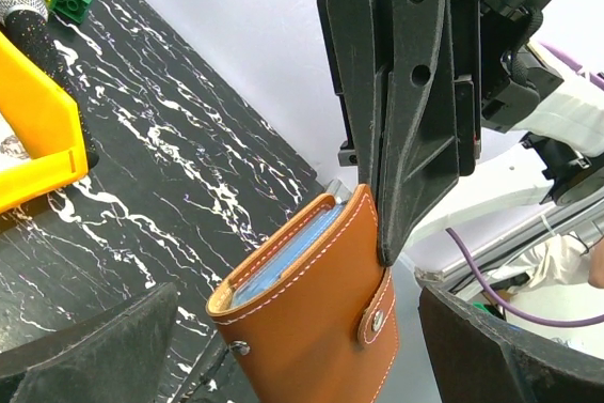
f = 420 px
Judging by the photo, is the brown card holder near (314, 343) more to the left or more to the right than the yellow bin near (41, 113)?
Right

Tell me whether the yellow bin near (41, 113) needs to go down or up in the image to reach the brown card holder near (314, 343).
Down

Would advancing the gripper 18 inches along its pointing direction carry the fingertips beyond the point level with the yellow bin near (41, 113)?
Yes

